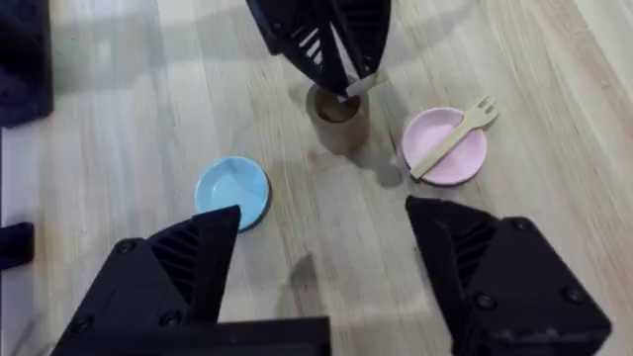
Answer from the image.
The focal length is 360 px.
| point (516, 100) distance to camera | 367 mm |
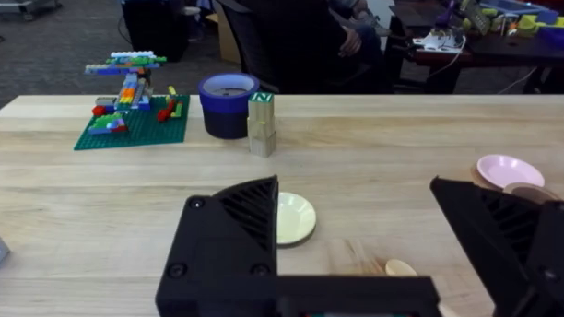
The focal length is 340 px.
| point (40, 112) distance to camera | 604 mm |
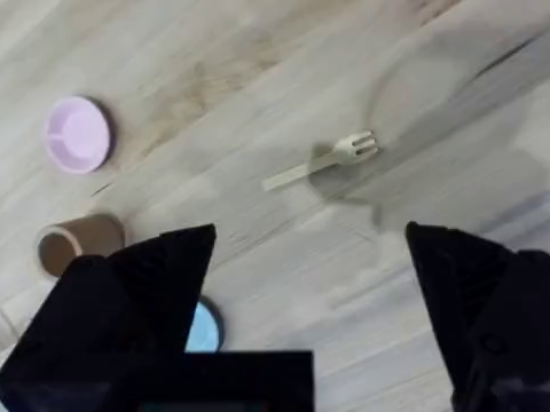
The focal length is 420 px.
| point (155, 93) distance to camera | 425 mm |
